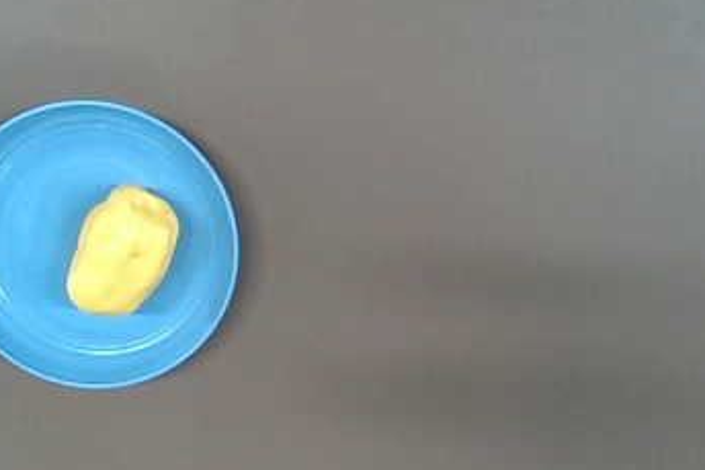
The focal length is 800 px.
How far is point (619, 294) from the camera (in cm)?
56.8
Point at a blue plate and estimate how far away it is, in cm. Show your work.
Pixel: (25, 189)
Endpoints: (91, 101), (91, 386)
Apparent size = 386 - 101 = 285 px
Actual size: about 19.8 cm
Depth = focal length * actual size / apparent size = 800 * 19.8 / 285 = 55.6 cm
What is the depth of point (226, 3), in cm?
52.1
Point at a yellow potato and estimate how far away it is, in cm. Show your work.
Pixel: (132, 230)
Endpoints: (103, 312), (144, 190)
Apparent size = sqrt((144 - 103)^2 + (312 - 190)^2) = 129 px
Actual size: about 8.3 cm
Depth = focal length * actual size / apparent size = 800 * 8.3 / 129 = 51.5 cm
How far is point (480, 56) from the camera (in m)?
0.531
